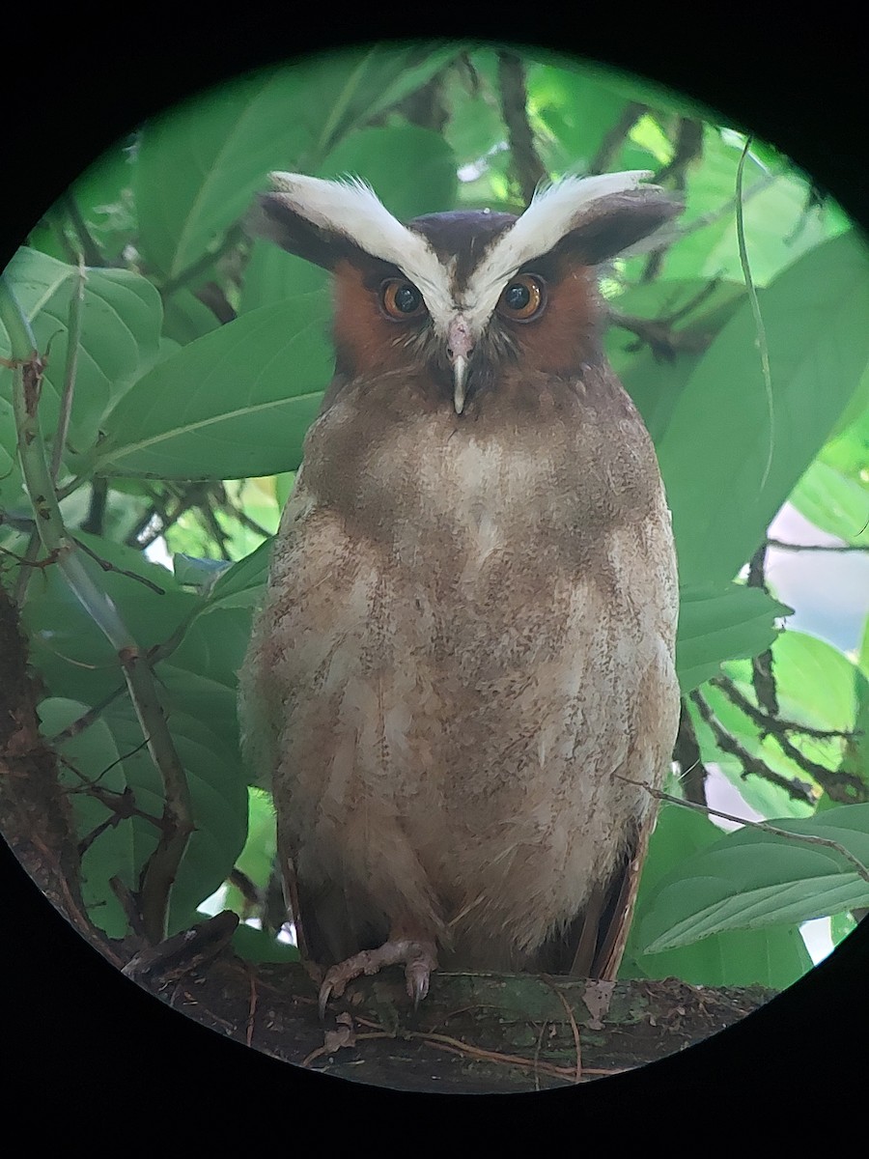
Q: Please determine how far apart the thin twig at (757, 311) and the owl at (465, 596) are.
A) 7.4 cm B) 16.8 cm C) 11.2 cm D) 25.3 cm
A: B)
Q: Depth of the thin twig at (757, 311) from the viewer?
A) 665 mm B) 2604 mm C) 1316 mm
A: A)
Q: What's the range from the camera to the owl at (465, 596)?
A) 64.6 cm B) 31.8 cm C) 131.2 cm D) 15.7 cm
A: A)
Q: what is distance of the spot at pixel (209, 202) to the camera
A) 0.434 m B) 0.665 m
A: B)
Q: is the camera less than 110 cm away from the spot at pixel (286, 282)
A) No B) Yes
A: B)
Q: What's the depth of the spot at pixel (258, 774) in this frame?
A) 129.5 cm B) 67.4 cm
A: B)
